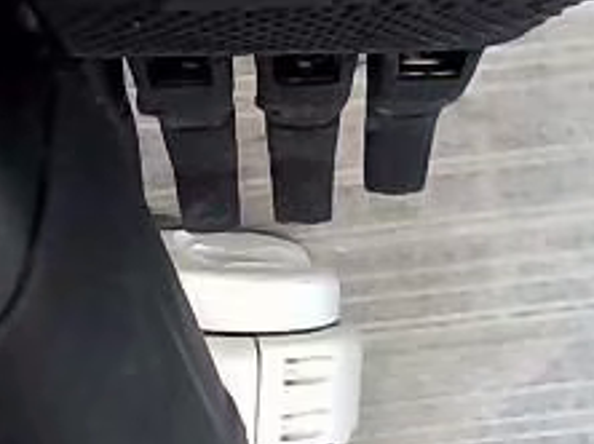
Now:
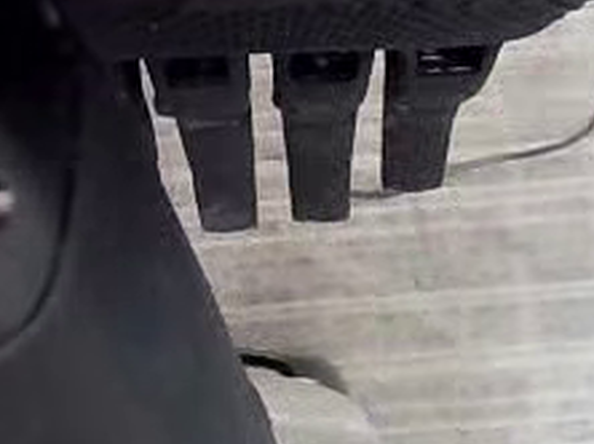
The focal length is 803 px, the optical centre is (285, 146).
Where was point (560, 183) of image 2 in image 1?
[521, 47]
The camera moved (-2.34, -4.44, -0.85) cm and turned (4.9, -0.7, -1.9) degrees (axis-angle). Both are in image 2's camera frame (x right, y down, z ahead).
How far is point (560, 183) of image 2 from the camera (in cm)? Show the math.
In image 1: (521, 47)
Lens distortion: small
With the camera's turn undone = (521, 47) rotated by (-4.9, 0.7, 1.9) degrees = (532, 124)
Parallax in y = 124 - 183 = -59 px
Pixels from centre = 124 - 146 = -22 px
Depth = (focal length · move down - pixels from centre · move ahead) / parallax = (803 · (-4.44) - (-22) · (-0.85)) / (-59) = (-3565.32 - 18.7) / (-59) = -3584.02 / (-59) = 60.7 cm
